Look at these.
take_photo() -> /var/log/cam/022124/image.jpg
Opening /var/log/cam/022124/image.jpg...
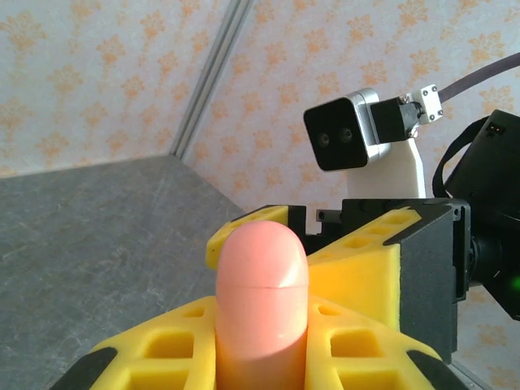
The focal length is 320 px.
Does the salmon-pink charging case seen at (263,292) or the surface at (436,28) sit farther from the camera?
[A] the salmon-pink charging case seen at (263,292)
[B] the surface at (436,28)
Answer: B
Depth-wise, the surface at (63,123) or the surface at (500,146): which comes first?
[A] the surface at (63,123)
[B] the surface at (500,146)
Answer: B
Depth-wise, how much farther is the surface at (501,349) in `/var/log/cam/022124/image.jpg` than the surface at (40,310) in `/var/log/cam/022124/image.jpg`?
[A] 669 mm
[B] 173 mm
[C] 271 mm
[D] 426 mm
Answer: C
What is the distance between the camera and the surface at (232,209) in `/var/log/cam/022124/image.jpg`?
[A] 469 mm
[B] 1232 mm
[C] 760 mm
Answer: C
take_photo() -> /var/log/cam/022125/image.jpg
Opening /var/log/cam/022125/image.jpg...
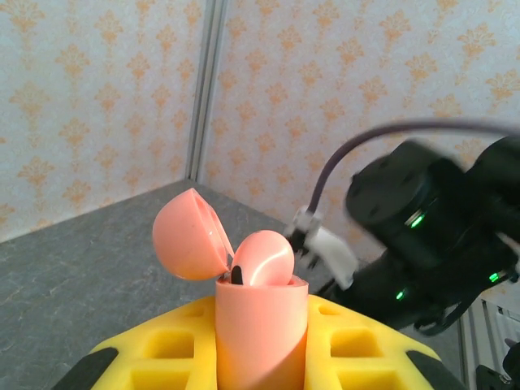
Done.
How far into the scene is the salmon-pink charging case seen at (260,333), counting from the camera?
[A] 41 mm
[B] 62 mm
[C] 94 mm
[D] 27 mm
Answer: B
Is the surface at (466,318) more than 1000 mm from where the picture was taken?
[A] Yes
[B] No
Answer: B
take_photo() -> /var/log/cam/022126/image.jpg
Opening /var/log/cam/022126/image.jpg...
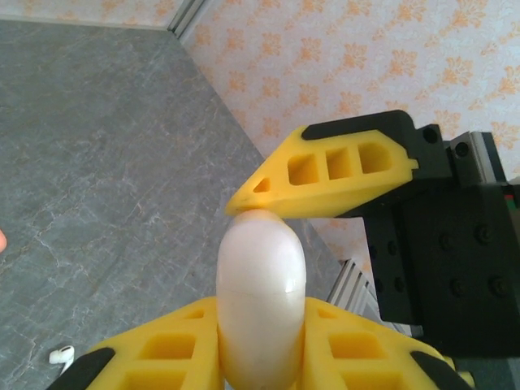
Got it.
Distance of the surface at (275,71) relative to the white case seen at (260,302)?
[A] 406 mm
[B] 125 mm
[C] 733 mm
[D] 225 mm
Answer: C
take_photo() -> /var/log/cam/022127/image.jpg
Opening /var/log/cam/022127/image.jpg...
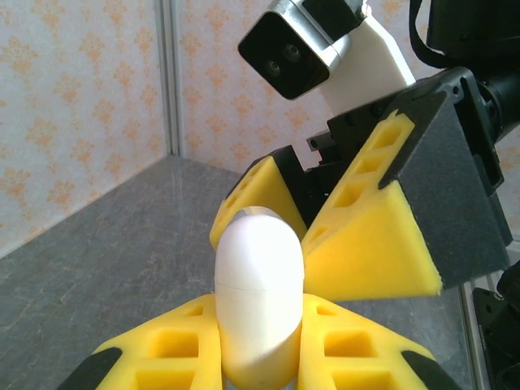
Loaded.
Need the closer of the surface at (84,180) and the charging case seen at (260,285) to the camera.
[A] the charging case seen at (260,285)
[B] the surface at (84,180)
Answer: A
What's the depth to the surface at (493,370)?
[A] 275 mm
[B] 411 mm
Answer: B
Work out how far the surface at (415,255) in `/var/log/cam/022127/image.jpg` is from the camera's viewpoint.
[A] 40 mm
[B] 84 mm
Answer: B
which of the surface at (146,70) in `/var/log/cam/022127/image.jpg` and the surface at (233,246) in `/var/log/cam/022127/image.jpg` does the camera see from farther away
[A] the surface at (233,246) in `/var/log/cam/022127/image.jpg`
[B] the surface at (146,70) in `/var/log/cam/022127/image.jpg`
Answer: B
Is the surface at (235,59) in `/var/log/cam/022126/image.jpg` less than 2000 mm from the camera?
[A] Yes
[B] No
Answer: A
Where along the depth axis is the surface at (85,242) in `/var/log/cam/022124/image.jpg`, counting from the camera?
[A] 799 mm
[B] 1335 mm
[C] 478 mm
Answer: C
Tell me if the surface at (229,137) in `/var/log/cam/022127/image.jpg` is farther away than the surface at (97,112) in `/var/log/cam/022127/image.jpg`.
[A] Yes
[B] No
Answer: A
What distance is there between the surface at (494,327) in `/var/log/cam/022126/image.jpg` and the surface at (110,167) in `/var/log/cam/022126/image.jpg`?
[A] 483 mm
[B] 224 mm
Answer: A
